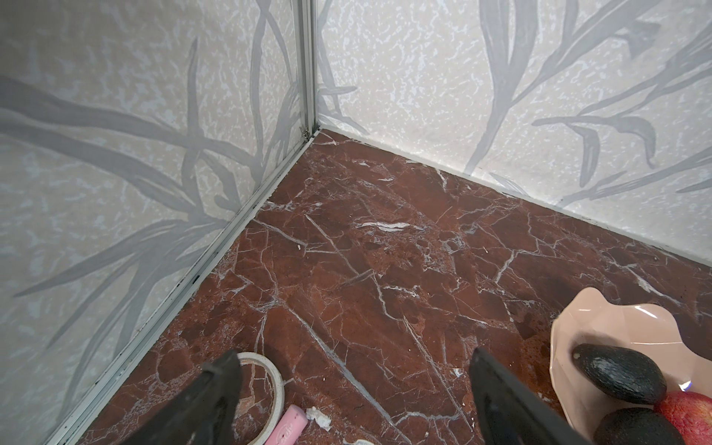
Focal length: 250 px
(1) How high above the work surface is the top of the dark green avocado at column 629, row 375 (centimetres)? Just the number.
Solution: 6.0
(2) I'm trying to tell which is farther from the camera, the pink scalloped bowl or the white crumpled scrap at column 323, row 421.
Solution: pink scalloped bowl
